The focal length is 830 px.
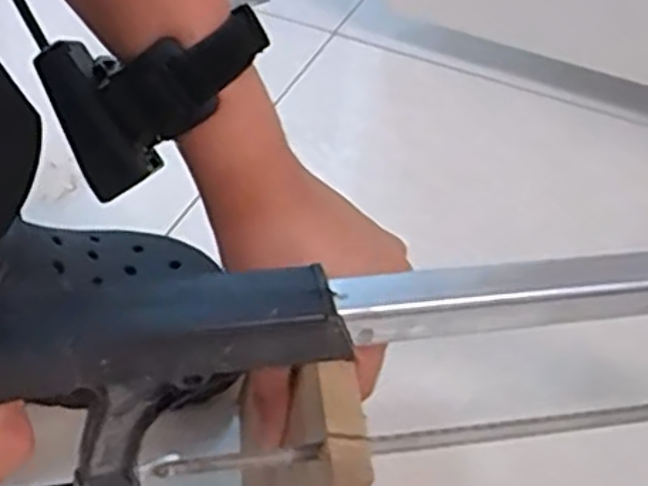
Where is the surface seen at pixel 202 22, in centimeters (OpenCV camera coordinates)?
(-4.7, -8.5, 31.1)

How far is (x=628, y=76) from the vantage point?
0.704 meters

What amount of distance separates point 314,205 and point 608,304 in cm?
13.3

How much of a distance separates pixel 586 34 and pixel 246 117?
0.428 meters

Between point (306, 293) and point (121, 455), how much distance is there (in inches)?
3.88

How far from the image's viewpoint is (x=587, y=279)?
25.8 cm

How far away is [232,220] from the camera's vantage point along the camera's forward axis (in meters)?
0.341

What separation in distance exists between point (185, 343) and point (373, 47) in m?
0.600

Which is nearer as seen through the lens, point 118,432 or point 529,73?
point 118,432

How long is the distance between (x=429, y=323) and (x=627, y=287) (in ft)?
0.210

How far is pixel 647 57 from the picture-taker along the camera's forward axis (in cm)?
66.6

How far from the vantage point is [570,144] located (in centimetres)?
73.6

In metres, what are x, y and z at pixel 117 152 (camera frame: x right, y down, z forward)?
(-0.089, -0.039, 0.352)

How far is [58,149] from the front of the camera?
356 millimetres

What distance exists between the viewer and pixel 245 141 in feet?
1.096

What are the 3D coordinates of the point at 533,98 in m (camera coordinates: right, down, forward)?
(0.189, -0.132, 0.752)

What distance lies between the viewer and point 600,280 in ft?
0.851

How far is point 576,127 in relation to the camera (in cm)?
74.2

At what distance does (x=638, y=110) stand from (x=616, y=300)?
517 mm
